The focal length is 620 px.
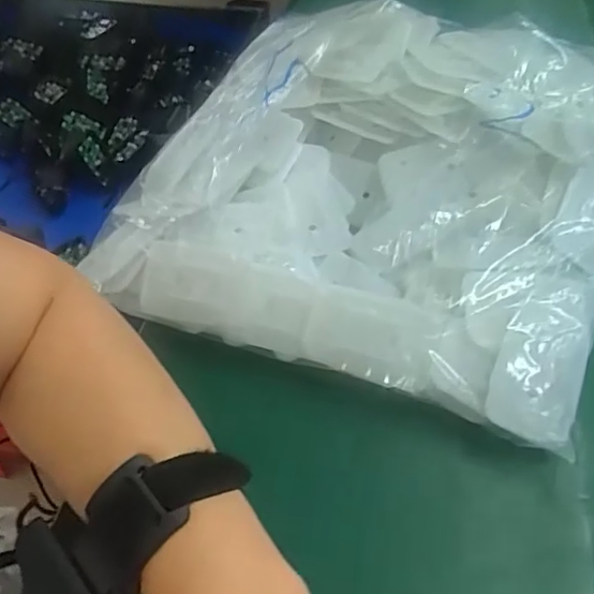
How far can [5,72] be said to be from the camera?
32.75 inches

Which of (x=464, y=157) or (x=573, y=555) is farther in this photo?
(x=464, y=157)

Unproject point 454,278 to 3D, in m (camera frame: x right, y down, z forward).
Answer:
(0.086, -0.011, 0.347)

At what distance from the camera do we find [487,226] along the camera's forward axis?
364mm

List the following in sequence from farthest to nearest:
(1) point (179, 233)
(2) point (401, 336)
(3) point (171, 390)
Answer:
(1) point (179, 233) > (2) point (401, 336) > (3) point (171, 390)

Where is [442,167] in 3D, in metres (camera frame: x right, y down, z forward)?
(0.093, -0.084, 0.404)

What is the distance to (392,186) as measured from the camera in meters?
0.42

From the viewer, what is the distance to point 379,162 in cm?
42.4

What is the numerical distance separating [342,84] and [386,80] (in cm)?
3.0

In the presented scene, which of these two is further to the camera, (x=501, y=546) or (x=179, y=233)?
(x=179, y=233)

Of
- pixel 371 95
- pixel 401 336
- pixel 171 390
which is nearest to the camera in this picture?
pixel 171 390

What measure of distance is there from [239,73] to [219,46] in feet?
1.47

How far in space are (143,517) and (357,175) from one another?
10.76 inches

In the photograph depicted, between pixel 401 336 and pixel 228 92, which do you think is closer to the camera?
pixel 401 336

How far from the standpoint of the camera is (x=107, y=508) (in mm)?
250

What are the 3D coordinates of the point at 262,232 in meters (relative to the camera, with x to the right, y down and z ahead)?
(-0.021, -0.040, 0.376)

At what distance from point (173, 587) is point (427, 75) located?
0.34m

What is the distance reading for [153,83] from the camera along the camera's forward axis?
0.82 metres

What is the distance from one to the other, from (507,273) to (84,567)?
0.25 meters

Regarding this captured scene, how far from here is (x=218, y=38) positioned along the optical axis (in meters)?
0.86

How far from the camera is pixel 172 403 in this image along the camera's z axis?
0.908 feet

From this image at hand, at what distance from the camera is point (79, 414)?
0.26m

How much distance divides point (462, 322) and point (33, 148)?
0.60m
